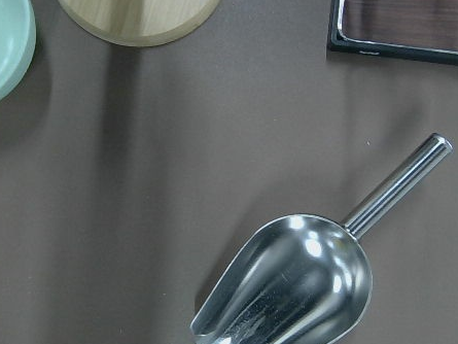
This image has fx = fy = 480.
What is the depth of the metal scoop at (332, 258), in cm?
34.4
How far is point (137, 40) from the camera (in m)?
0.379
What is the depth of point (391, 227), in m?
0.385
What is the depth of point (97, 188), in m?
0.379
